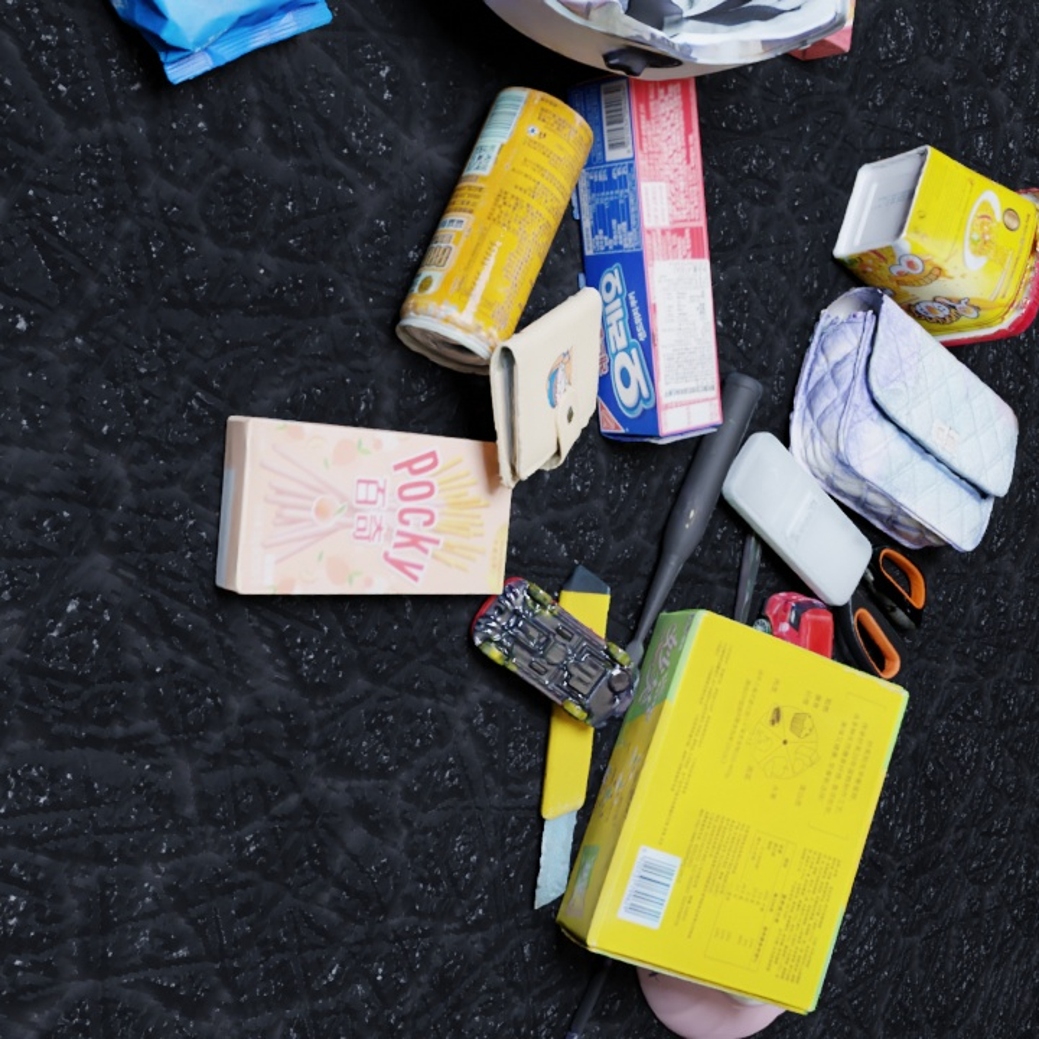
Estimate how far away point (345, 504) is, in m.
0.670
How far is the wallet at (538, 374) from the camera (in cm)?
72.6
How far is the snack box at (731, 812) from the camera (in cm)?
82.0
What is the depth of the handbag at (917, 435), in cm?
95.1
